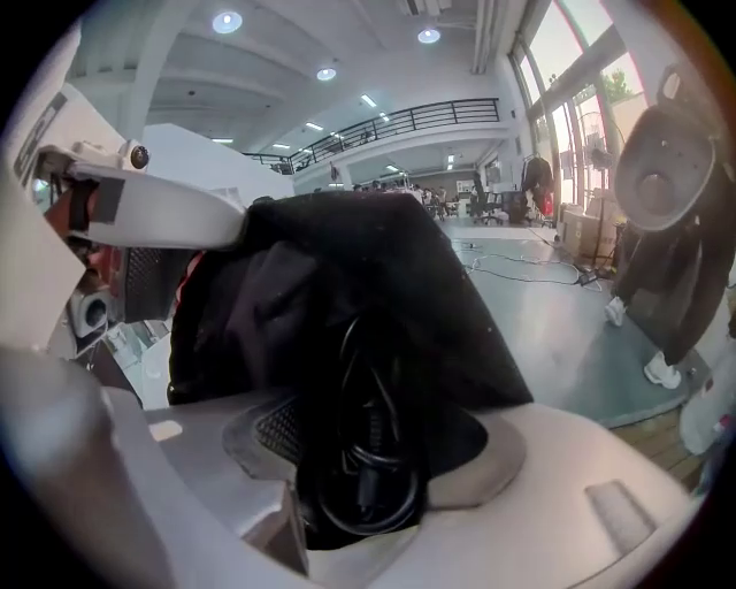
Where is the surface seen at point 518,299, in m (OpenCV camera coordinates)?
(0.983, 0.033, 0.929)

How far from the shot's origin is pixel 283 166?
18.846 feet

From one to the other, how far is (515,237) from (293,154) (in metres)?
8.25

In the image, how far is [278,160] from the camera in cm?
555.6

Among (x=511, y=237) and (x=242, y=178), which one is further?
(x=242, y=178)

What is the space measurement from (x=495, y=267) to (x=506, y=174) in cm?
477.0

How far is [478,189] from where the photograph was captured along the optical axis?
10.233 feet

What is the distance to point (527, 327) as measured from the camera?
72.7cm

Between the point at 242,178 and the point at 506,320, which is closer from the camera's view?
the point at 506,320

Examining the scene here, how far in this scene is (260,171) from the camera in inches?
140.48

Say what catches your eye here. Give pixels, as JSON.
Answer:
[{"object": "held-up bag", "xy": [345, 276]}, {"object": "coiled black cord", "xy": [361, 489]}]

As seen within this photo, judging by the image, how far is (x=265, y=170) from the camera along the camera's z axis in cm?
371.3

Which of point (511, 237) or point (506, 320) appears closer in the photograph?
point (506, 320)

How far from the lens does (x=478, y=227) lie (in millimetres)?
3064

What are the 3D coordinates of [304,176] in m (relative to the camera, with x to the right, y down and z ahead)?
(-2.439, -4.556, 5.760)

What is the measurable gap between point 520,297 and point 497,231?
2.30 m

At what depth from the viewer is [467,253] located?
1.77 metres

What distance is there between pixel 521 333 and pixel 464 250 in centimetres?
142.7
